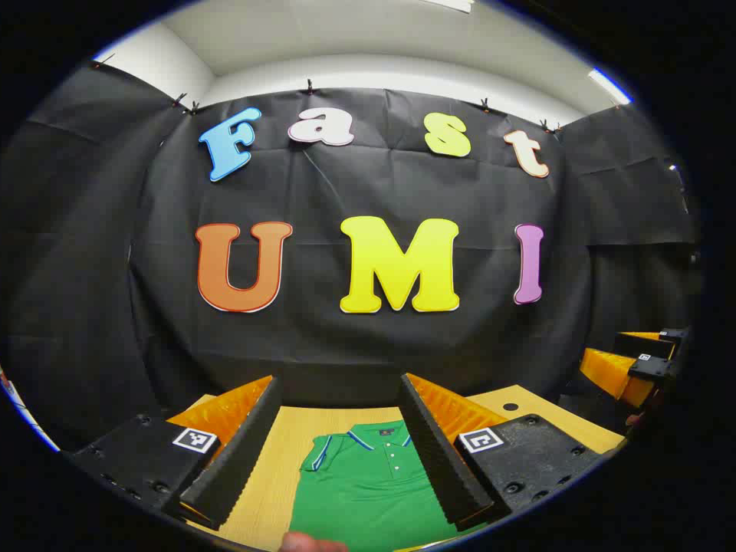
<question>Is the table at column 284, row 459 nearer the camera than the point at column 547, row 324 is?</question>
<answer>yes</answer>
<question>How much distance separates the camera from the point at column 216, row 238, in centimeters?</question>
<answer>59.8 cm</answer>
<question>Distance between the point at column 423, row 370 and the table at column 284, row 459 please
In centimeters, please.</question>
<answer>46.0 cm</answer>
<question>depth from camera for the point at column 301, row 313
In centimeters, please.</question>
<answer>61.3 cm</answer>
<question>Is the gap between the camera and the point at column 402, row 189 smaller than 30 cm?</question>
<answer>no</answer>
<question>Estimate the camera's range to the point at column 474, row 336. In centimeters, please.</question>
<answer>66.5 cm</answer>
